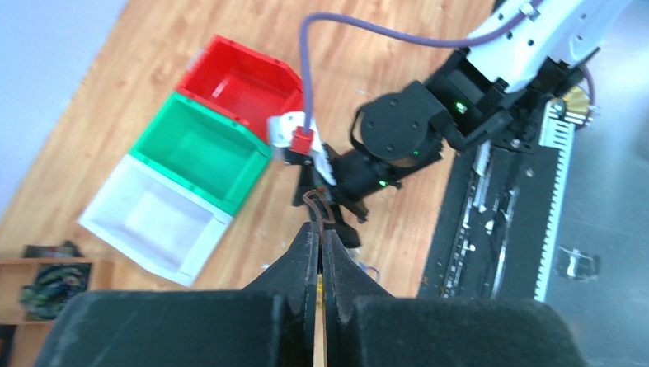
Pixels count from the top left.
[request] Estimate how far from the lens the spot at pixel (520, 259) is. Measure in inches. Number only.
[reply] 20.2
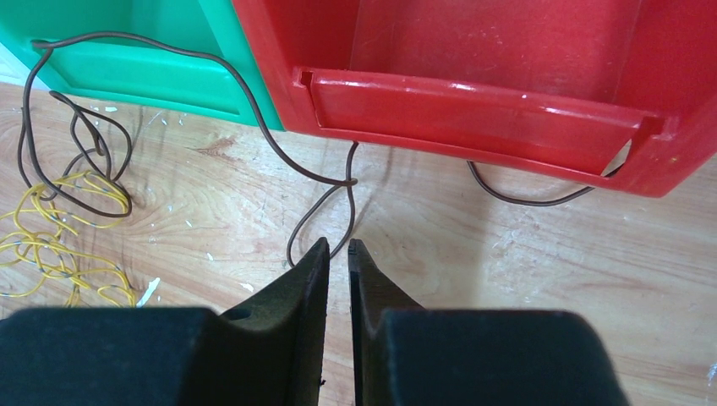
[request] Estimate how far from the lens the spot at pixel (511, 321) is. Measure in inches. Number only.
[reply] 1.3
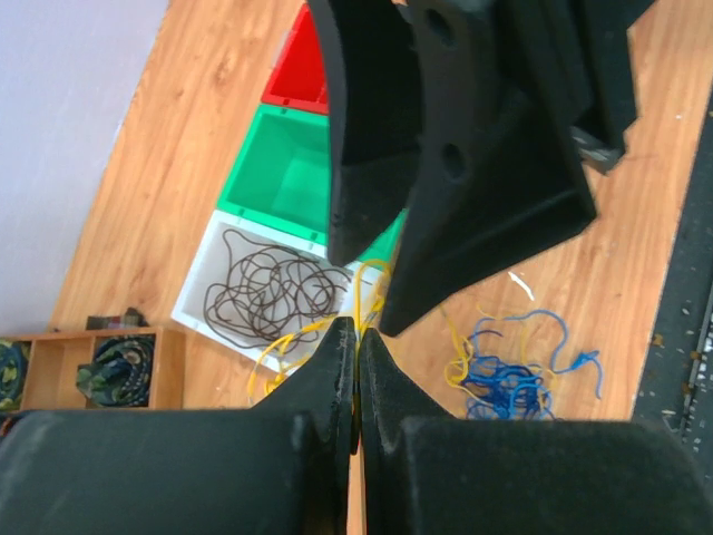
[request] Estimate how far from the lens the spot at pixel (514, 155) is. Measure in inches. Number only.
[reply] 4.9
